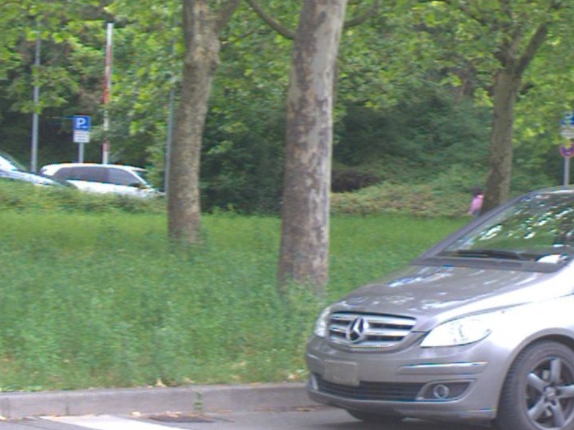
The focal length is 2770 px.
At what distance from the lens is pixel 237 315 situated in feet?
64.6

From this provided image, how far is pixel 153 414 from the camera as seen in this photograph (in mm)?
17690

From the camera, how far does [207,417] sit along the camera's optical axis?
17756mm

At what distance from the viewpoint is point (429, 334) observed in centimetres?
1643

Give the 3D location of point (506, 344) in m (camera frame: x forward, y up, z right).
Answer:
(16.10, -0.75, 1.28)

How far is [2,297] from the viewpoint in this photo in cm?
2002

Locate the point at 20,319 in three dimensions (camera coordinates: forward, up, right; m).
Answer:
(19.29, -0.73, -1.86)

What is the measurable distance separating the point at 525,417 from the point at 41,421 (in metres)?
3.04

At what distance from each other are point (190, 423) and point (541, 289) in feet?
8.11

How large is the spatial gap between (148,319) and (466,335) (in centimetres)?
420

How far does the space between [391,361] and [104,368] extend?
8.01 feet

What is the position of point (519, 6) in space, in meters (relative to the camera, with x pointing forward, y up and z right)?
(48.83, 3.67, 4.10)

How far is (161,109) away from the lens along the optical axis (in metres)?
55.6

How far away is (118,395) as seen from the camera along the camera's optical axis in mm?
17572

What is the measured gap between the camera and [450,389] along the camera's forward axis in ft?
53.2

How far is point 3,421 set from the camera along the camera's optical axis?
17.0 m
